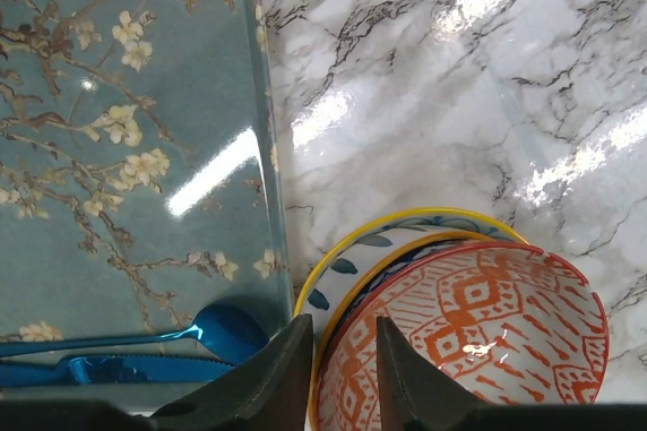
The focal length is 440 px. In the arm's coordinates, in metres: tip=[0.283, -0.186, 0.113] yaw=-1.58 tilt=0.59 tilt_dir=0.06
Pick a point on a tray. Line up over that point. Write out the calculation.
Tray: pixel (122, 162)
Going straight down, the gripper lands at: (343, 324)
Offset right in the picture ≈ -0.121 m
Offset up in the picture ≈ 0.050 m
Picture right, in the arm's axes = (cos(yaw), sin(yaw)) = (cos(-1.58), sin(-1.58)) = (-0.009, -1.000)
Picture up, in the arm's axes = (-sin(yaw), cos(yaw)) = (1.000, -0.009)
Move = offset right × picture right + offset up × picture up = -0.121 × (-0.009, -1.000) + 0.050 × (1.000, -0.009) = (0.051, 0.121) m
Goal = tip + move = (0.283, -0.186) + (0.051, 0.121) = (0.334, -0.065) m
Length of the move = √(0.051² + 0.121²) = 0.131 m
Lined up to begin with (within 0.02 m)? 0.131 ≥ 0.02, so no
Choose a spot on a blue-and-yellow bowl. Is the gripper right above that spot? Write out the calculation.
Blue-and-yellow bowl: pixel (357, 244)
Going straight down, the gripper lands at: (343, 324)
Offset right in the picture ≈ 0.003 m
Offset up in the picture ≈ 0.020 m
Picture right, in the arm's axes = (cos(yaw), sin(yaw)) = (cos(-1.58), sin(-1.58)) = (-0.009, -1.000)
Picture up, in the arm's axes = (-sin(yaw), cos(yaw)) = (1.000, -0.009)
Move = offset right × picture right + offset up × picture up = 0.003 × (-0.009, -1.000) + 0.020 × (1.000, -0.009) = (0.020, -0.003) m
Goal = tip + move = (0.283, -0.186) + (0.020, -0.003) = (0.303, -0.189) m
Length of the move = √(0.020² + (-0.003)²) = 0.02022 m
Lined up (within 0.02 m)? 0.02022 ≥ 0.02, so no
